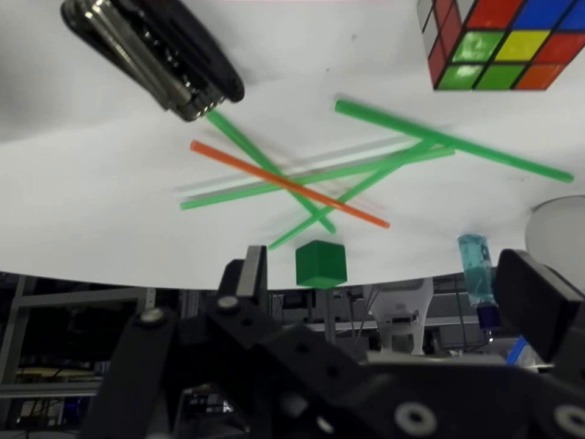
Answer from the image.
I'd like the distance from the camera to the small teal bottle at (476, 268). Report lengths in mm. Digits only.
514
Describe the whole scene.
A white tabletop holds several green straws and one orange straw lying across each other, with a green block near the table's edge. A stapler and a Rubik's cube are at the top, and a small teal bottle is at the right. Dark gripper parts fill the bottom of the view, with shelving and equipment beyond the table.
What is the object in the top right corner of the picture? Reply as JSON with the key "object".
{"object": "Rubik's cube"}
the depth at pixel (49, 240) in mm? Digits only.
511
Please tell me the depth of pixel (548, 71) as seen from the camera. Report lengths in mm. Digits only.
182
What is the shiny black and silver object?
a stapler
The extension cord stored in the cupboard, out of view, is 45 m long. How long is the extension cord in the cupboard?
45 m
